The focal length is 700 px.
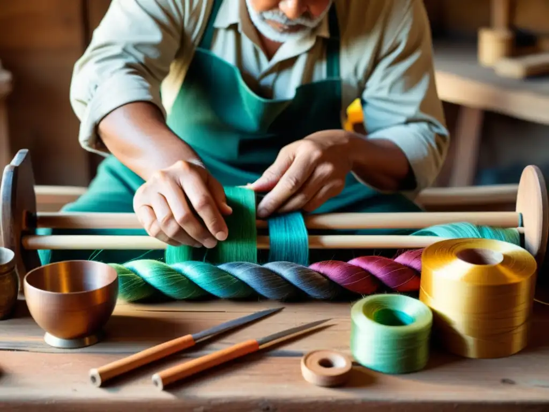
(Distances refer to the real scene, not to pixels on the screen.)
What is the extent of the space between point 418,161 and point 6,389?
87 centimetres

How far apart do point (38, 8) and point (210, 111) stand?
1.06 meters

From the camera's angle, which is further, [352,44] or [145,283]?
[352,44]

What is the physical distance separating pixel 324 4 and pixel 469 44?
61.5 inches

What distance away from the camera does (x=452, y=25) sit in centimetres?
290

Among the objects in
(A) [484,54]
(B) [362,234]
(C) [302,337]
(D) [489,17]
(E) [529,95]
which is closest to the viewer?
(C) [302,337]

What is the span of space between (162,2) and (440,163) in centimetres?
64

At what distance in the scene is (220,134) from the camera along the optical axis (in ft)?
4.79

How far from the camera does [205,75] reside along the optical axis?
142 centimetres

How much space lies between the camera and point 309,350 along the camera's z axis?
3.07ft

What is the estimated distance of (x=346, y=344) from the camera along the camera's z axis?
0.95 meters

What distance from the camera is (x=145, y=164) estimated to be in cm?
119

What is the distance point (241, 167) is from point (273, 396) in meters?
0.73

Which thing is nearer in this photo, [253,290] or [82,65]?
[253,290]

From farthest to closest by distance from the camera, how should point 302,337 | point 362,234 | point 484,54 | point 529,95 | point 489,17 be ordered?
1. point 489,17
2. point 484,54
3. point 529,95
4. point 362,234
5. point 302,337

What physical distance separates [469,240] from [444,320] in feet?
0.43

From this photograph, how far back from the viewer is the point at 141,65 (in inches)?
52.4

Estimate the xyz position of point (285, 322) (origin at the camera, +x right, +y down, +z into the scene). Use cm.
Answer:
(2, 17, 101)

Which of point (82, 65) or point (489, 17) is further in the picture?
point (489, 17)

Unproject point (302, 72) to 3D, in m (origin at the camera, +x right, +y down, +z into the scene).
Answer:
(0.06, -0.27, 1.39)

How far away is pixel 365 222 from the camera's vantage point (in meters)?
1.13

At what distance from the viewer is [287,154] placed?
3.82 feet

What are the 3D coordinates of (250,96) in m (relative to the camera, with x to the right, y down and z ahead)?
(-0.05, -0.21, 1.37)
